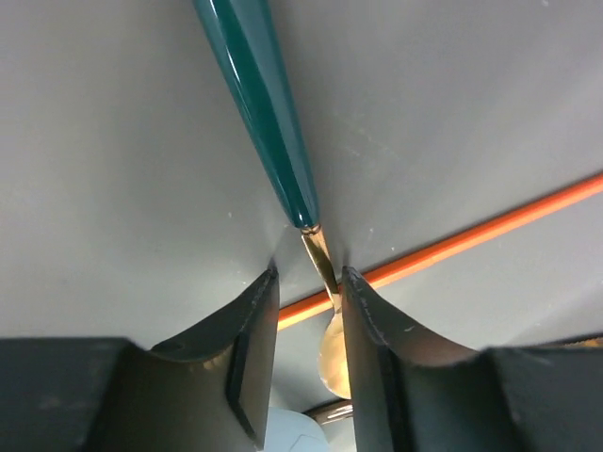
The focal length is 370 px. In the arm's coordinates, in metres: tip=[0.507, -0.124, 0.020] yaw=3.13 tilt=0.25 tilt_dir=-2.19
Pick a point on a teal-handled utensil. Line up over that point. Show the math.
Teal-handled utensil: at (239, 30)
Going straight down, the gripper lands at: (308, 273)
Error right in the image ≈ -0.016 m
Error up in the image ≈ 0.092 m
Image right, in the arm's axes = (cos(yaw), sin(yaw)) = (cos(3.13), sin(3.13)) = (-1.000, 0.012)
Image up, in the arm's axes = (-sin(yaw), cos(yaw)) = (-0.012, -1.000)
Move = error right * image right + error up * image up = -0.016 * (-1.000, 0.012) + 0.092 * (-0.012, -1.000) = (0.015, -0.092) m
New position = tip + move = (0.507, -0.124) + (0.015, -0.092) = (0.522, -0.216) m
Length of the move = sqrt(0.015^2 + (-0.092)^2) = 0.093 m
Already lined up (within 0.02 m)? 0.093 >= 0.02, so no
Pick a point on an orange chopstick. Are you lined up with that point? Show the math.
Orange chopstick: at (409, 264)
Going straight down, the gripper lands at: (308, 273)
Error right in the image ≈ 0.040 m
Error up in the image ≈ 0.004 m
Image right, in the arm's axes = (cos(yaw), sin(yaw)) = (cos(3.13), sin(3.13)) = (-1.000, 0.012)
Image up, in the arm's axes = (-sin(yaw), cos(yaw)) = (-0.012, -1.000)
Move = error right * image right + error up * image up = 0.040 * (-1.000, 0.012) + 0.004 * (-0.012, -1.000) = (-0.040, -0.004) m
New position = tip + move = (0.507, -0.124) + (-0.040, -0.004) = (0.467, -0.128) m
Length of the move = sqrt((-0.040)^2 + (-0.004)^2) = 0.040 m
Lined up (within 0.02 m)? 0.040 >= 0.02, so no
